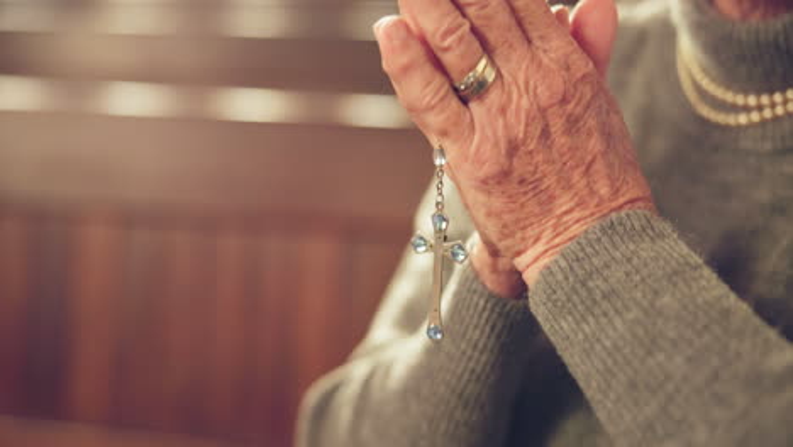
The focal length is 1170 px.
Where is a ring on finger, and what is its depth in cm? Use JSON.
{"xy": [476, 80], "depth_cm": 46.2}
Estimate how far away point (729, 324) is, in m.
0.435
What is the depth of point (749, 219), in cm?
52.6
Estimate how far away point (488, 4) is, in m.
0.456
